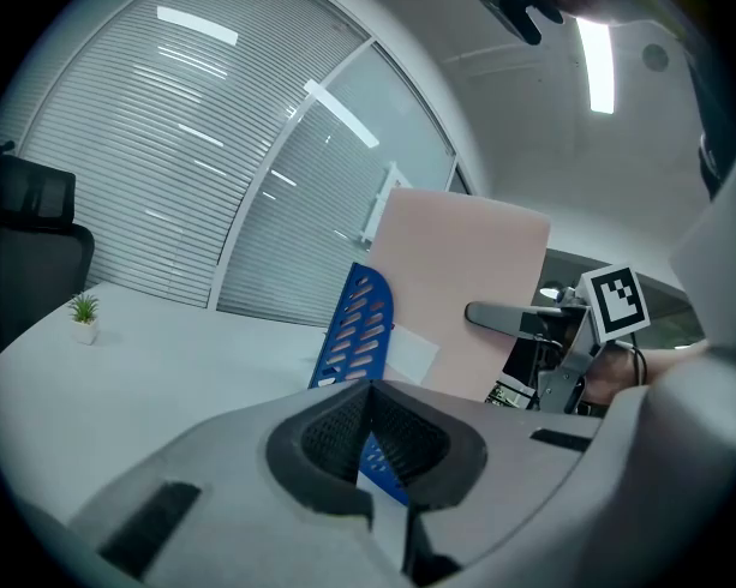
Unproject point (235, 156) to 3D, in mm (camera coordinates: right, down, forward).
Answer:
(-453, -470, 446)

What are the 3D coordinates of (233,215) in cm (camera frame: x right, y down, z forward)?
(-46.7, -27.2, 51.5)

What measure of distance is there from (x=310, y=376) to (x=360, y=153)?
3.157ft

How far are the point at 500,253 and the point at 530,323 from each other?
0.09m

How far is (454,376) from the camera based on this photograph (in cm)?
19.7

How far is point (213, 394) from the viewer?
9.63 inches

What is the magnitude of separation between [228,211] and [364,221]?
0.61 m

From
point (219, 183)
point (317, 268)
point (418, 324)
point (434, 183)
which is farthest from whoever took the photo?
point (434, 183)

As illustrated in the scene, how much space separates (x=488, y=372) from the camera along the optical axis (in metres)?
0.18

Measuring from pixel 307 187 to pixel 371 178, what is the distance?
35.1cm

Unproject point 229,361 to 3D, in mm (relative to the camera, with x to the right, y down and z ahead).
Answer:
(-325, 161, 353)

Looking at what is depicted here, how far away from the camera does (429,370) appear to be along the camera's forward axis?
0.21 meters

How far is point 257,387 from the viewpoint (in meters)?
0.33

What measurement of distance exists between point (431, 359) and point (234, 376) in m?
0.39

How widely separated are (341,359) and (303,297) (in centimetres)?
57.8

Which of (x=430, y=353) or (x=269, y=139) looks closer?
(x=430, y=353)

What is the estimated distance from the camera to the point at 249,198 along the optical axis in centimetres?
52.2

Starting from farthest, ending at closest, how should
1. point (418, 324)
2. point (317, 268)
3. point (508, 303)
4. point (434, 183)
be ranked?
point (434, 183)
point (317, 268)
point (418, 324)
point (508, 303)

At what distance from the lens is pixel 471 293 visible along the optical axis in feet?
0.65

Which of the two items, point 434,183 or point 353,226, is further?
point 434,183

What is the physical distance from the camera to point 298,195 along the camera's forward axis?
648 millimetres

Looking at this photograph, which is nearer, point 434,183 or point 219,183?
point 219,183

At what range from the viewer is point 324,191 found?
710mm
